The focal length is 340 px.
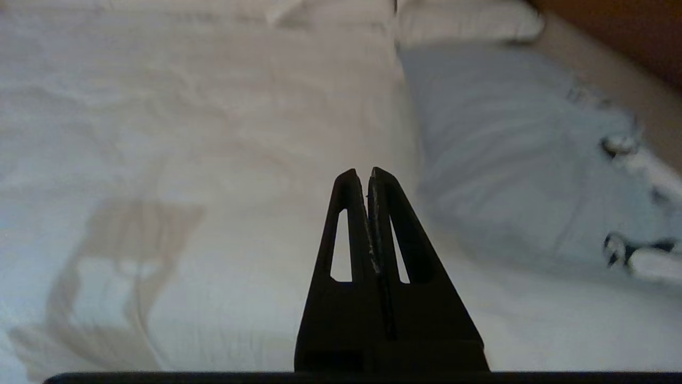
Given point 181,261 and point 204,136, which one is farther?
point 204,136

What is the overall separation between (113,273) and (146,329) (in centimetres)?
8.0

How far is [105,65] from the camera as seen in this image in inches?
31.23

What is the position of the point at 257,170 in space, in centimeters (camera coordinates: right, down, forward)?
(-13.5, -3.7, 54.0)

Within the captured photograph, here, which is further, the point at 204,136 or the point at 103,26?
the point at 103,26

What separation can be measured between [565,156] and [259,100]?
55.5cm

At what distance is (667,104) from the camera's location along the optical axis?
604 millimetres

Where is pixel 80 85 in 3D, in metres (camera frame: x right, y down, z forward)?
(-0.555, -0.228, 0.720)

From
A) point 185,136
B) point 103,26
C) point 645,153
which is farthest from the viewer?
point 103,26

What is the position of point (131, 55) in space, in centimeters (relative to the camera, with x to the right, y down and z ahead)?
(-52.6, -34.3, 84.9)

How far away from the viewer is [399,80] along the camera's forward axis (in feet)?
2.655

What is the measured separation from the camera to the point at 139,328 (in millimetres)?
374

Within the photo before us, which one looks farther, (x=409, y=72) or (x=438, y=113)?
(x=409, y=72)

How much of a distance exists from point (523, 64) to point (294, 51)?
1.976 ft

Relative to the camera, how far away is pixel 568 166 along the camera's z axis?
0.350 m

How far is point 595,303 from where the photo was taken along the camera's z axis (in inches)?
15.73

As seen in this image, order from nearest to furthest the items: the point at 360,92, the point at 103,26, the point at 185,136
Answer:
the point at 185,136, the point at 360,92, the point at 103,26

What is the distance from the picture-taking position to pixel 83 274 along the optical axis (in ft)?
1.296

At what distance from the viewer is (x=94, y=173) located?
20.12 inches

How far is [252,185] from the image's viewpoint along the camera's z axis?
51.4cm

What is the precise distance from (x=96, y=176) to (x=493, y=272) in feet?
1.865

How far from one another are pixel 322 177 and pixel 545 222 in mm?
312

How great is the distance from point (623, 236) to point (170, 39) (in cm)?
106.8
